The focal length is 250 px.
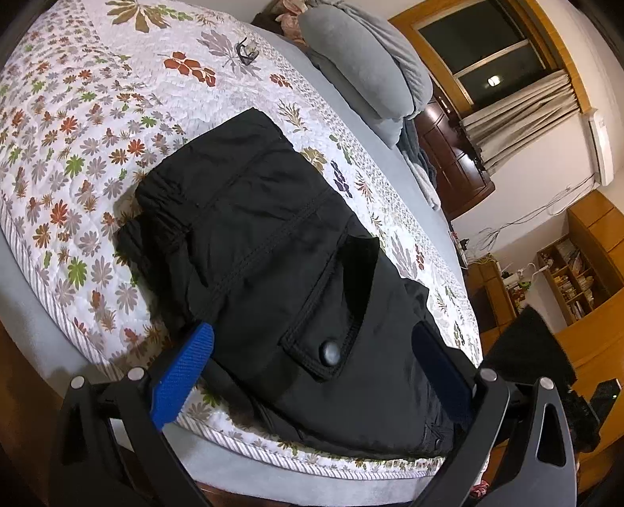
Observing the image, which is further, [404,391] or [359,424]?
[404,391]

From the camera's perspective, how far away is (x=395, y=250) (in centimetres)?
52.9

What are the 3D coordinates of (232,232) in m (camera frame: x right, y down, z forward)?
(-0.042, -0.011, 0.123)

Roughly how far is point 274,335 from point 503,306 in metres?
2.458

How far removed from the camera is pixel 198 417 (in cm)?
10.6

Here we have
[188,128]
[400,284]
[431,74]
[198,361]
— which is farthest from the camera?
[431,74]

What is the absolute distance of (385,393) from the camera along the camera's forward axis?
0.562ft

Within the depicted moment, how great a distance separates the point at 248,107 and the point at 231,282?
0.853 feet

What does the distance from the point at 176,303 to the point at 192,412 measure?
6.7 centimetres

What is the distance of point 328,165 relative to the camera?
15.73 inches

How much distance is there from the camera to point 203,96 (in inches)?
7.90

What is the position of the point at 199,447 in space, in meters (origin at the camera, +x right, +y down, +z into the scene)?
(-0.068, 0.116, 0.100)

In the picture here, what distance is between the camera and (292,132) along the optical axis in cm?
35.6

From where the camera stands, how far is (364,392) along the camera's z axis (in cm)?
15.5

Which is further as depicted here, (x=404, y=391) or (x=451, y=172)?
(x=451, y=172)

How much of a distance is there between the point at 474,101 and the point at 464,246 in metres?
1.431

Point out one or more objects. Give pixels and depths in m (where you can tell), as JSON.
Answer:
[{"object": "floral quilt", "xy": [72, 126]}, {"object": "pants", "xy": [279, 249], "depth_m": 0.145}, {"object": "round snap button", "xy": [331, 352], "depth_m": 0.141}]

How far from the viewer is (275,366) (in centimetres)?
11.8
